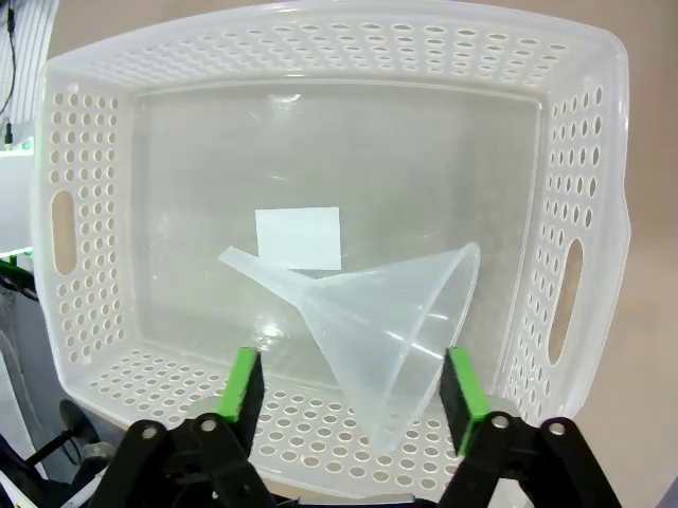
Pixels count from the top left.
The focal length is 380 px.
How far is pixel [378, 304] beyond pixel [428, 43] as seen from the camera? Report lengths in mm. Digits only.

76

Give me the direct distance from pixel [428, 43] to pixel [159, 174]. Report lengths in mm. Digits only.

189

What's the depth of pixel [159, 174] in this frame? Report lengths in mm. Digits only.

235

Check if pixel [24, 249] is closer to camera than pixel [132, 155].

No.

Would you say pixel [112, 16] sits under 400 mm away from the camera?

Yes.

how far away is pixel [323, 85] from the camera in this shot
Report lengths in mm. Digits only.

197

